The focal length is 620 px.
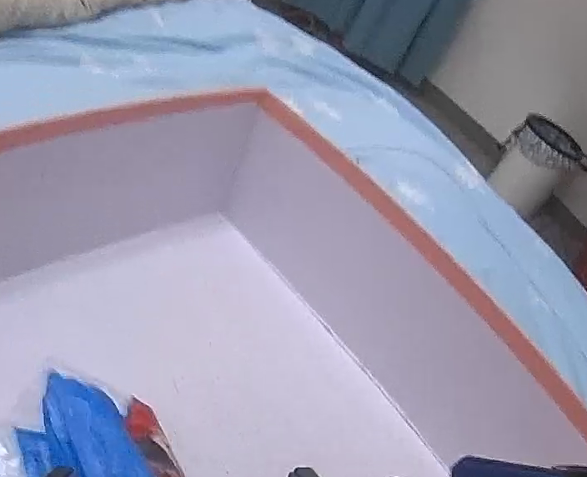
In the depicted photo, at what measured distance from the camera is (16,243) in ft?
1.141

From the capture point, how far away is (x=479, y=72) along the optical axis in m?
2.153

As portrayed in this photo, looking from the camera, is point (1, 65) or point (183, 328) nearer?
point (183, 328)

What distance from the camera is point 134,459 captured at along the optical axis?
10.46 inches

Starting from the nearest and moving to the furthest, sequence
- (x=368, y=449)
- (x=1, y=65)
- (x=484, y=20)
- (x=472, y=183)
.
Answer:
(x=368, y=449) → (x=1, y=65) → (x=472, y=183) → (x=484, y=20)

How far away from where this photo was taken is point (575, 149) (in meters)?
1.914

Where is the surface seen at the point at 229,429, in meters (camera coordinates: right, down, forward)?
(-0.036, 0.111, 0.350)

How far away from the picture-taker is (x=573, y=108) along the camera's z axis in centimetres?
196.4

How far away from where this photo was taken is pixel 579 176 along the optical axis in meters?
2.005

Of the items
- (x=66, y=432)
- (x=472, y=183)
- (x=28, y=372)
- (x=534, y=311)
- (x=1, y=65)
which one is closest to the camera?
(x=66, y=432)

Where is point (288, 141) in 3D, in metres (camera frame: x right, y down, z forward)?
(-0.002, -0.065, 0.417)

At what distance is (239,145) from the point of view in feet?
1.444

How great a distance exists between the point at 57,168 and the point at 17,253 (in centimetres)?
6.3

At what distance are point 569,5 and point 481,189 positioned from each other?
1529 mm

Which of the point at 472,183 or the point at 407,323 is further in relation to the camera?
the point at 472,183

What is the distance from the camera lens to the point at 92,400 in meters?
0.282

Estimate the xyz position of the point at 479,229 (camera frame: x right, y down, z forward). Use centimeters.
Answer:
(19.7, -1.4, 64.5)

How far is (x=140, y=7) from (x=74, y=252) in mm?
413

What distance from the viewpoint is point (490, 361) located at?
0.348m

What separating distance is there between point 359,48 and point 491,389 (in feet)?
6.620

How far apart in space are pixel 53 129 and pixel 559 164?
1841 millimetres

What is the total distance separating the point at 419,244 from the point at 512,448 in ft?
0.440

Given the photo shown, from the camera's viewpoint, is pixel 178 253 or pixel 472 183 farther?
pixel 472 183
